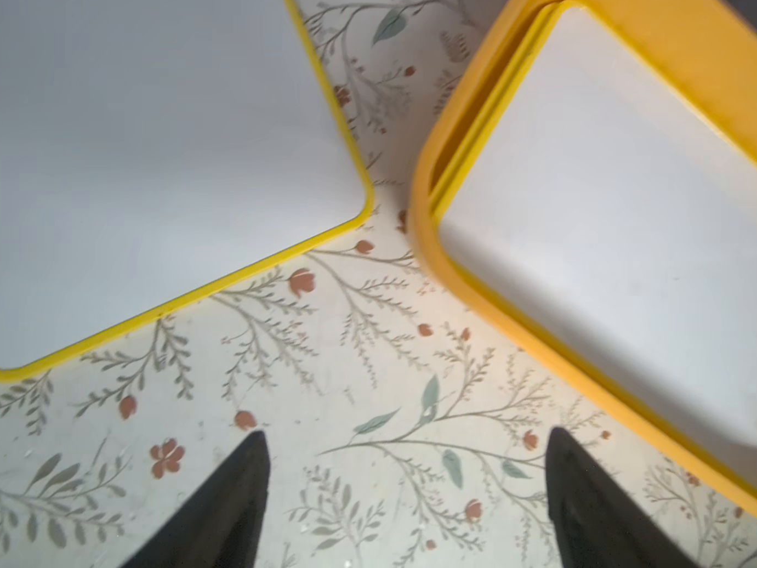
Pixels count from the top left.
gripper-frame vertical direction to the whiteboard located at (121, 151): Up.
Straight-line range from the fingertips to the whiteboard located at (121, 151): 20.9 cm.
